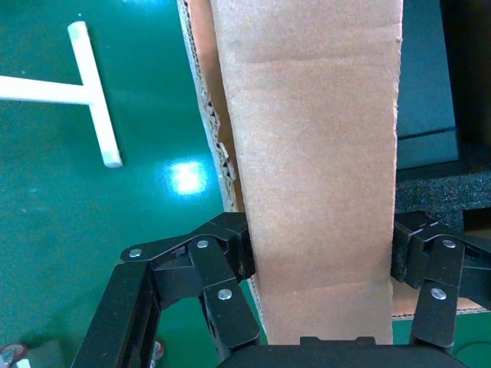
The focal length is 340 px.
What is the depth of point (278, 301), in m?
0.14
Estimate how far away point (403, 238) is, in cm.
12.8
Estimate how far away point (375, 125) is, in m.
0.11
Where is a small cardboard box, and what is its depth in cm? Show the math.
Position in the image: (316, 169)
Opposite edges: (239, 172), (393, 172)
Apparent size = 393 - 239 = 154 px
Actual size: about 5.4 cm
Depth = focal length * actual size / apparent size = 340 * 5.4 / 154 = 11.9 cm
